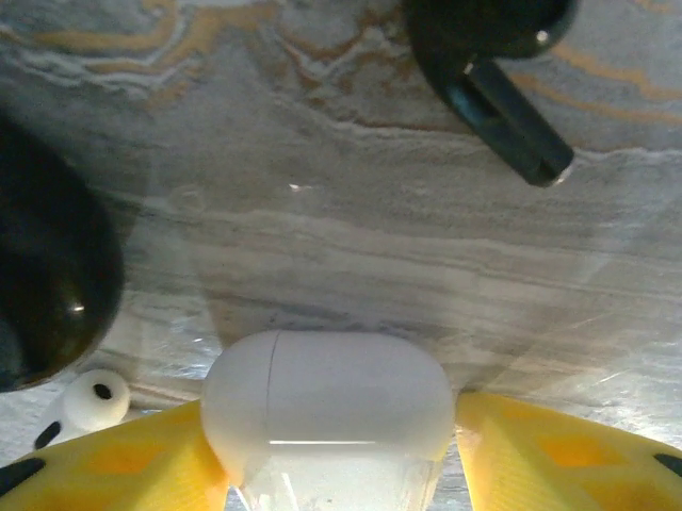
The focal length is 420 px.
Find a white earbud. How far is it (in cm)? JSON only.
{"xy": [91, 405], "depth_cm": 8.7}
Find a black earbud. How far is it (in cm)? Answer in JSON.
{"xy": [490, 64], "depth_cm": 4.1}
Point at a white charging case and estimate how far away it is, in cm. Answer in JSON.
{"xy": [328, 409], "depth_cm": 6.9}
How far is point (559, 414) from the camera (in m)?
0.076
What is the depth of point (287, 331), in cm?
7.4
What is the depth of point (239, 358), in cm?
7.1
